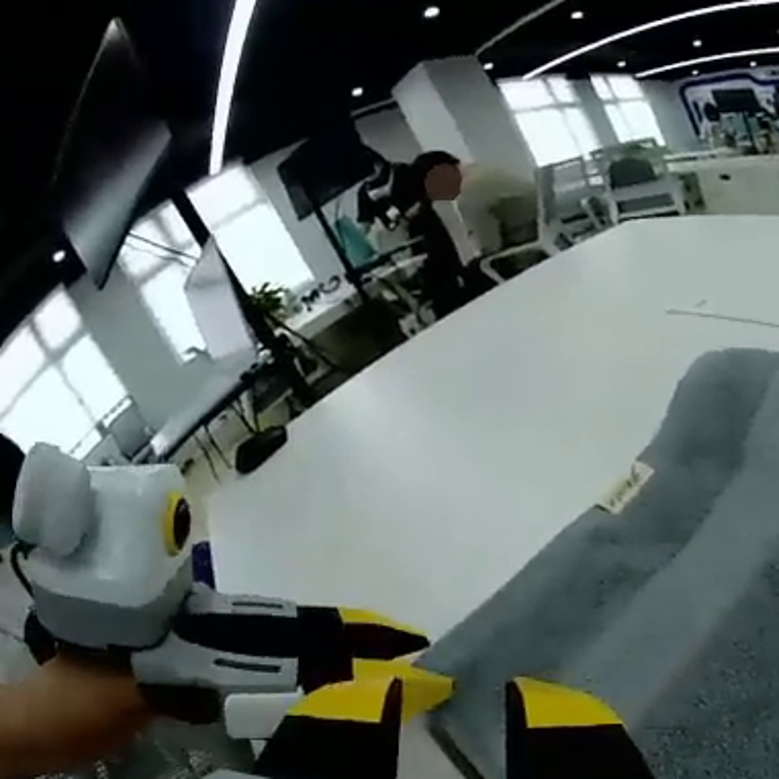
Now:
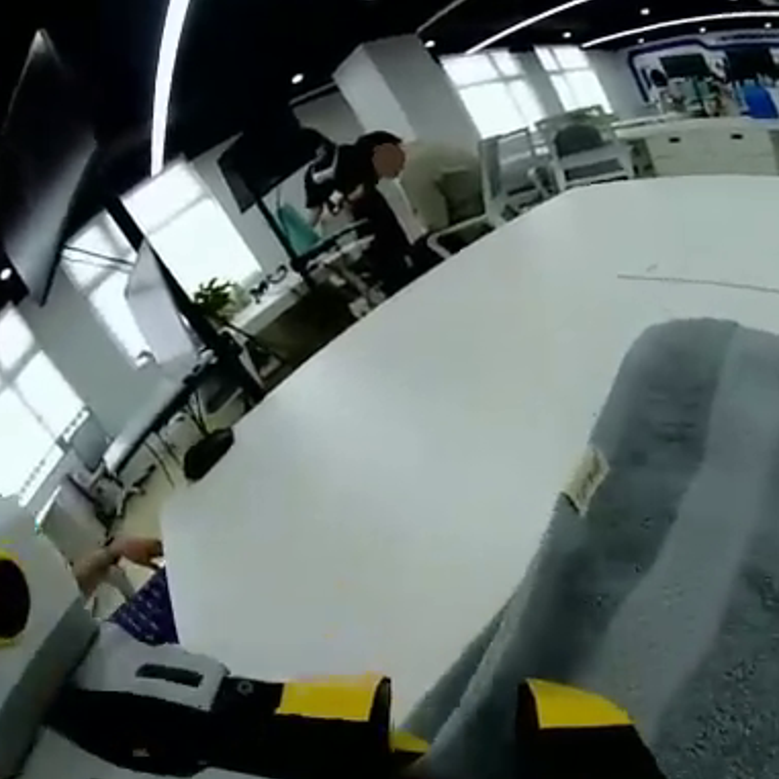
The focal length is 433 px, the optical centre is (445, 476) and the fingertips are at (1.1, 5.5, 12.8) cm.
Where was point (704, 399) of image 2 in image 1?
[746, 425]
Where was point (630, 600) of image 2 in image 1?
[649, 589]
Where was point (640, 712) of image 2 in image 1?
[643, 684]
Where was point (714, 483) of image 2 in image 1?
[744, 496]
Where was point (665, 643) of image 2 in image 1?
[677, 626]
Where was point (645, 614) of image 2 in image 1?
[659, 604]
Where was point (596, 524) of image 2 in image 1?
[625, 533]
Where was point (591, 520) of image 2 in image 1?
[621, 529]
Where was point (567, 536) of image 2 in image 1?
[596, 539]
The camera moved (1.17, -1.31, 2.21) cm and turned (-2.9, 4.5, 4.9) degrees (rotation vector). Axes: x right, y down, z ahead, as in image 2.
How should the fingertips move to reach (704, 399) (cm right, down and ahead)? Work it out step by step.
In image 1: (746, 425)
Lens distortion: too large to triangulate
Estimated depth ≈ 19.7 cm
Right of the camera ≈ 13.7 cm
Down from the camera ≈ -4.1 cm
From the fingertips = (right, down, depth) − fingertips = (13.7, -4.1, 19.7) − (1.1, 5.5, 12.8) = (12.6, -9.6, 6.9) cm
Between the fingers? no
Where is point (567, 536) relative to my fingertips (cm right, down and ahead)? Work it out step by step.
In image 1: (596, 539)
Lens distortion: small
With the camera's turn undone = (596, 539) rotated by (2.9, -4.5, -4.9) degrees = (562, 504)
Parallax in y = 504 − 536 = -32 px
Pixels from centre = 504 − 476 = 28 px
Depth = (focal length × move down − pixels from centre × move ahead) ÷ parallax = (433 × (-1.31) − 28 × 2.21) ÷ (-32) = (-567.23 − 61.88) ÷ (-32) = -629.11 ÷ (-32) = 19.7 cm
Right of the camera ≈ 5.8 cm
Down from the camera ≈ 2.8 cm
From the fingertips = (right, down, depth) − fingertips = (5.8, 2.8, 19.7) − (1.1, 5.5, 12.8) = (4.7, -2.7, 6.9) cm
Between the fingers? no
